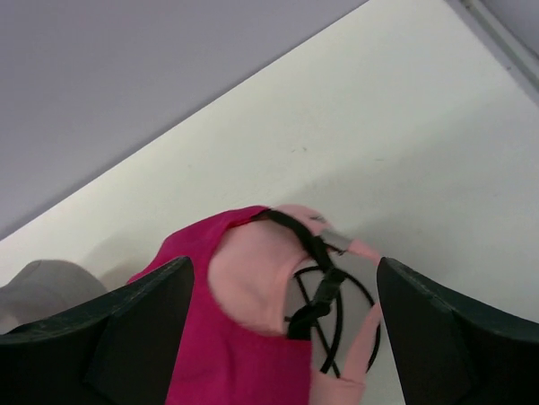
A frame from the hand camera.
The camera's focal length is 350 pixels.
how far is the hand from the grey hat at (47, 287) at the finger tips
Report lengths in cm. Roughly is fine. 39 cm
